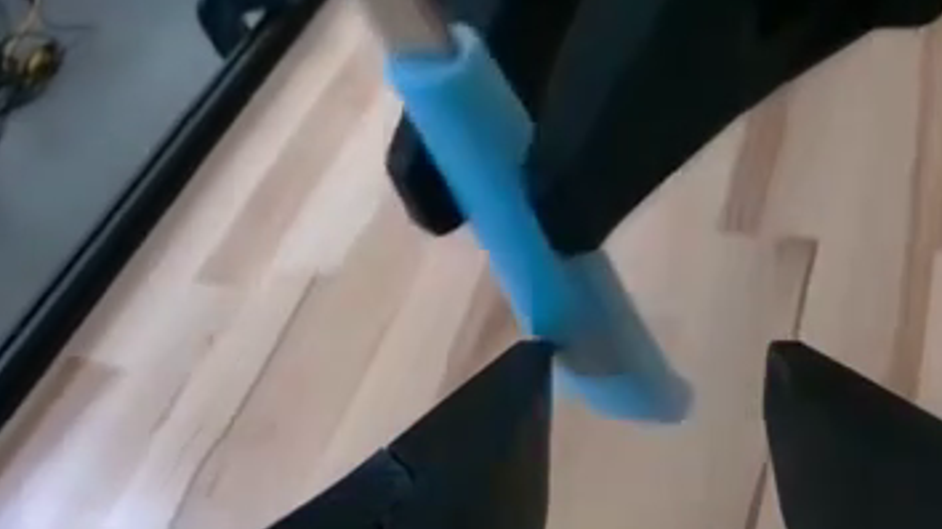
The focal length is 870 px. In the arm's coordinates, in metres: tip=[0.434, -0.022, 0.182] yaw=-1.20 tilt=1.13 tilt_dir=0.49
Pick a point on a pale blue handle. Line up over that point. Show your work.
Pale blue handle: at (520, 232)
Going straight down, the gripper lands at: (662, 376)
Error right in the image: about -0.009 m
Error up in the image: about 0.000 m
Image right, in the arm's axes = (cos(yaw), sin(yaw)) = (cos(-1.20), sin(-1.20)) = (0.362, -0.932)
Image up, in the arm's axes = (-sin(yaw), cos(yaw)) = (0.932, 0.362)
Move = error right * image right + error up * image up = -0.009 * (0.362, -0.932) + 0.000 * (0.932, 0.362) = (-0.003, 0.008) m
Target = tip + move = (0.434, -0.022) + (-0.003, 0.008) = (0.431, -0.014) m
Distance to move = sqrt((-0.003)^2 + 0.008^2) = 0.009 m
Already lined up (within 0.02 m)? 0.009 < 0.02, so yes
